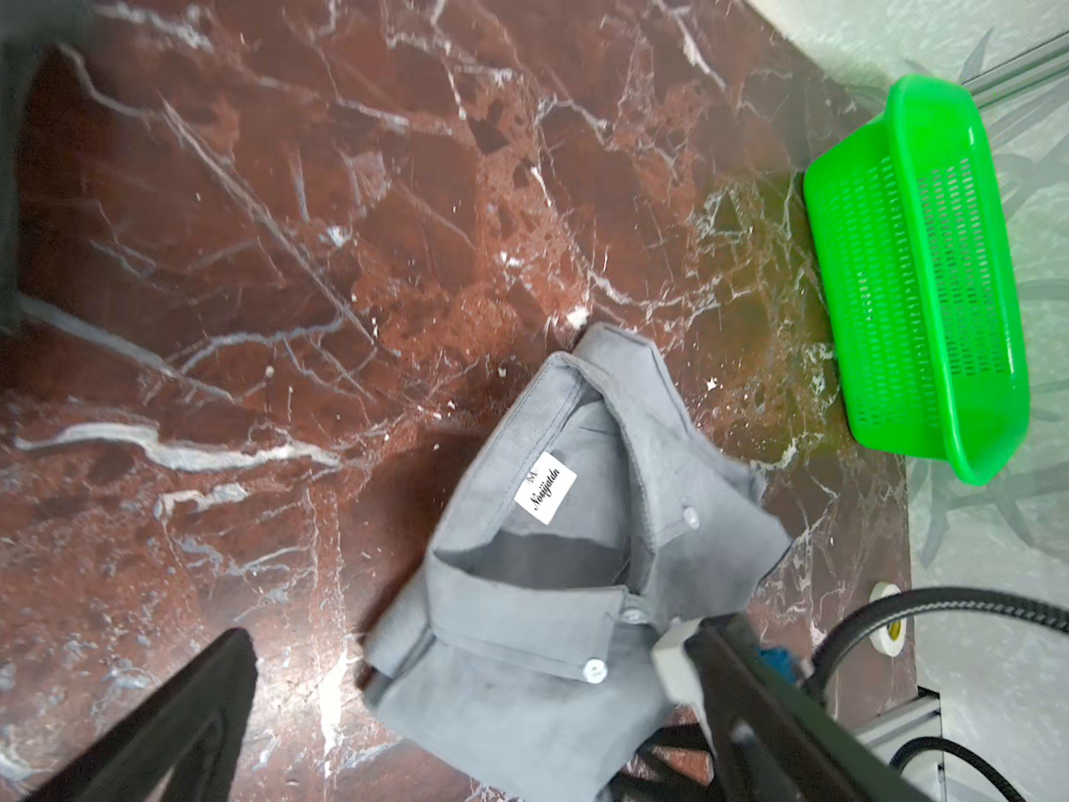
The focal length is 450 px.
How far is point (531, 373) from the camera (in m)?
0.30
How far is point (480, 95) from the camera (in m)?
0.30
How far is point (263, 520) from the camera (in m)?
0.22
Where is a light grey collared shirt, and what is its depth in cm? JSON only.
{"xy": [509, 644], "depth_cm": 19.9}
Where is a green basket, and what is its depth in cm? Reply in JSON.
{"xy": [901, 190], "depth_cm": 40.3}
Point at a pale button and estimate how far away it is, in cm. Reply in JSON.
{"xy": [594, 670], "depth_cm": 19.5}
